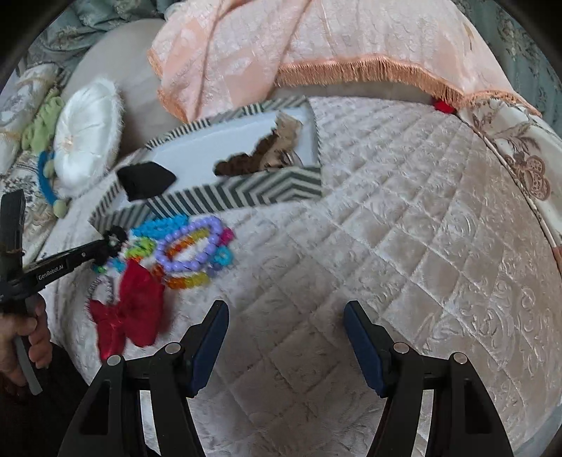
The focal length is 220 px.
The vector from the beige quilted bedspread at (404, 246) to the red bow at (132, 309) has a length of 21 centimeters.
From where the picture was taken, the red bow at (132, 309) is about 13 centimeters away.
The distance from the camera to the point at (445, 246) is 13 centimeters.
From the lens, the point at (343, 401) is about 10 centimeters away.
The extra depth of the point at (221, 81) over the point at (244, 339) is 24 centimeters.
The camera is separated from the beige quilted bedspread at (404, 246) by 14 centimeters.
Of the point at (276, 95) and the point at (168, 278), the one nearer the lens is the point at (168, 278).
